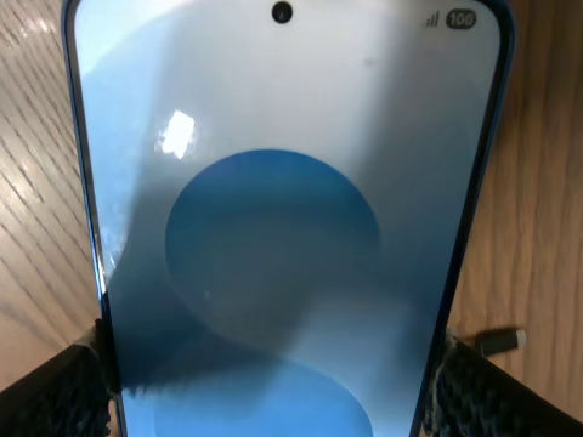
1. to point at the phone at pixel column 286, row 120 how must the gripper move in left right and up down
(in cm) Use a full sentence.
Aiming the tool tip at the phone without moving forward requires 0.3 cm to the right and 5.8 cm up.
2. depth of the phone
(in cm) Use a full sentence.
Seen from the camera, the phone lies at a depth of 6.7 cm.
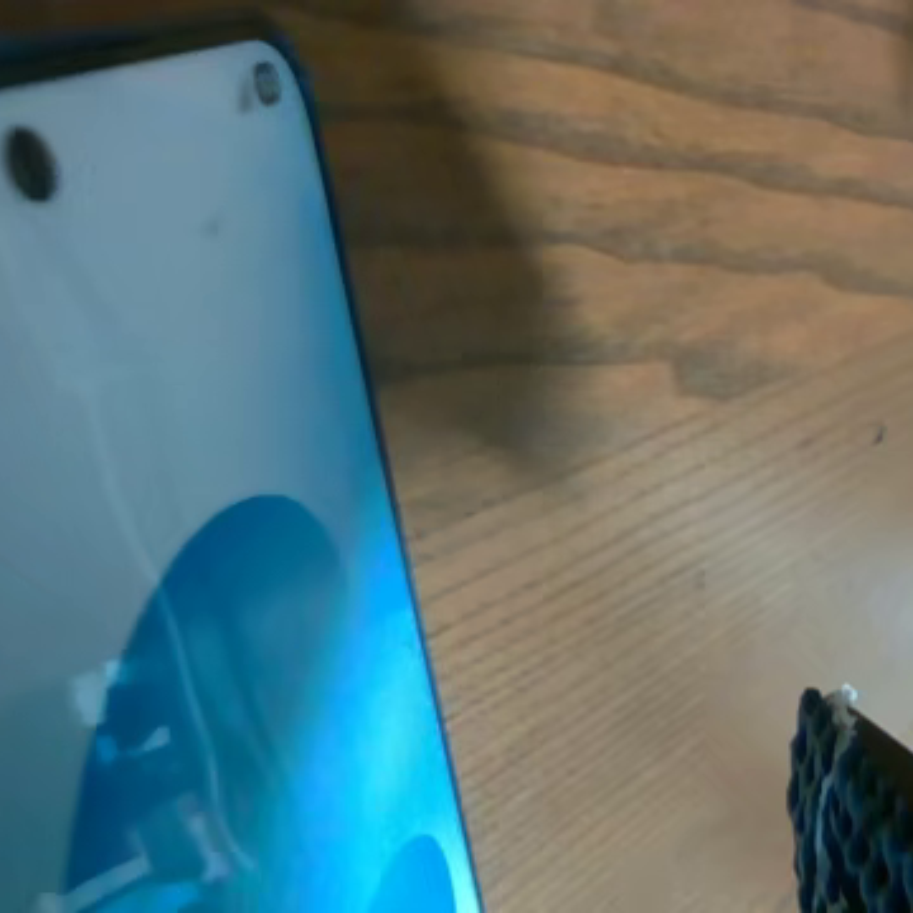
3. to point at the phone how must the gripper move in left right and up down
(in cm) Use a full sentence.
Aiming the tool tip at the phone without moving forward requires 4.0 cm to the left and 2.2 cm up.
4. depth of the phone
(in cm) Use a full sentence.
Seen from the camera, the phone lies at a depth of 7.2 cm.
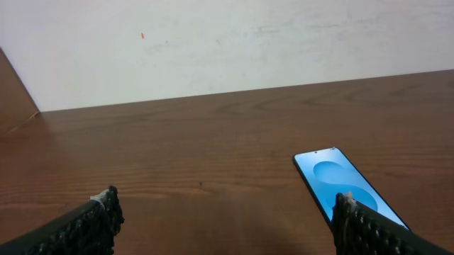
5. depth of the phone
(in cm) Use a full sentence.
Seen from the camera, the phone lies at a depth of 30.9 cm.
